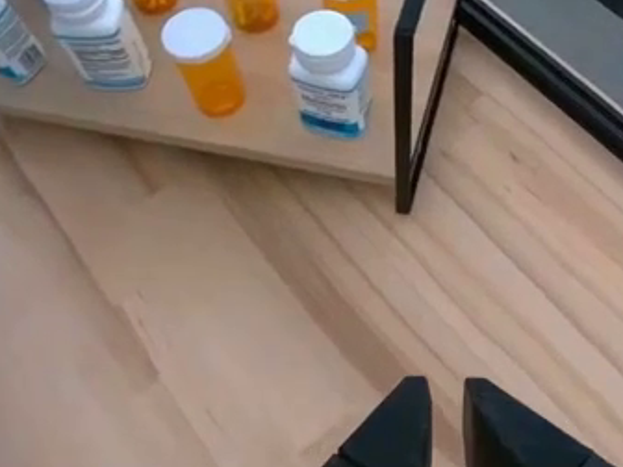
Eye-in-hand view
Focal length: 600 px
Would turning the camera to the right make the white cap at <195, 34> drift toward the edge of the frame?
Yes.
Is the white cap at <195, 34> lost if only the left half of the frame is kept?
No.
